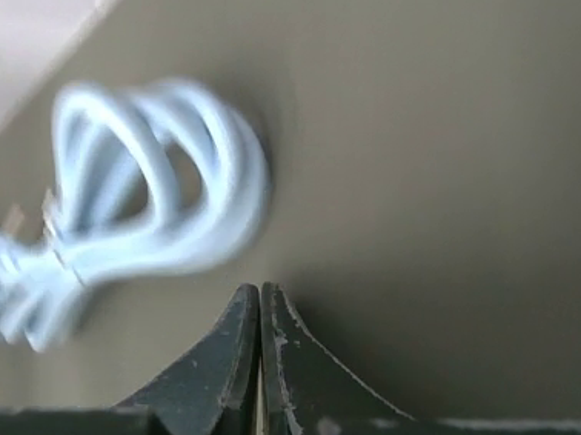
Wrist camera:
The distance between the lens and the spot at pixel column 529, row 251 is 100 mm.
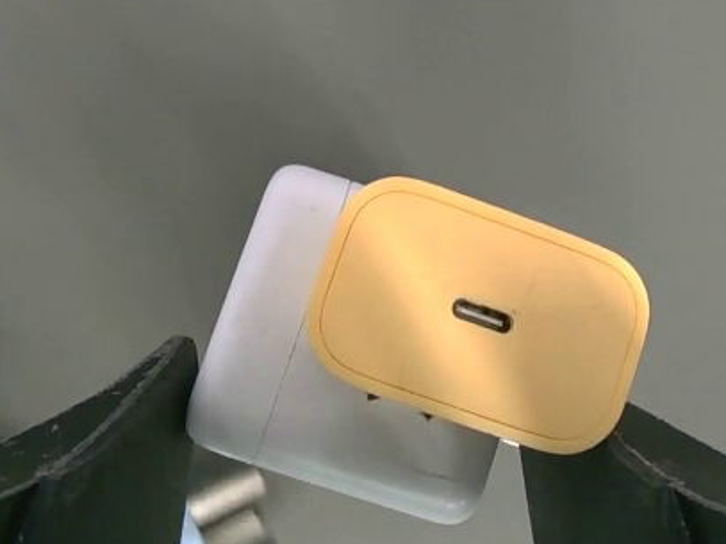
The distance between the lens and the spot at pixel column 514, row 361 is 100 mm.
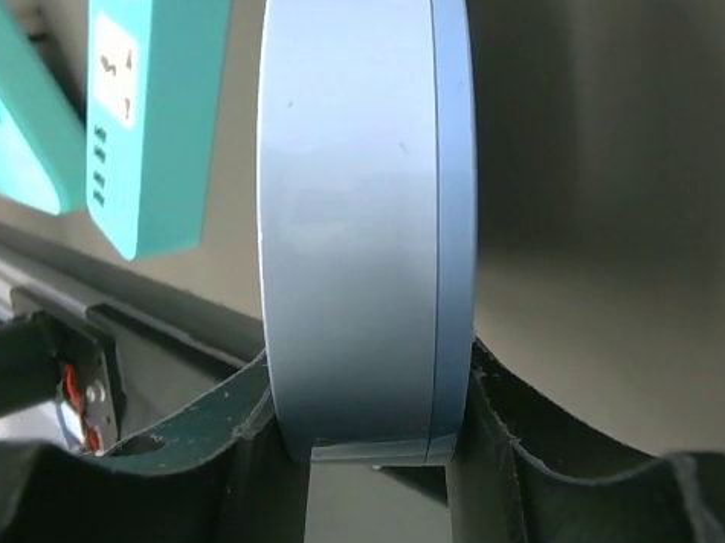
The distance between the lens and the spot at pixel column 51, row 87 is 334 mm.
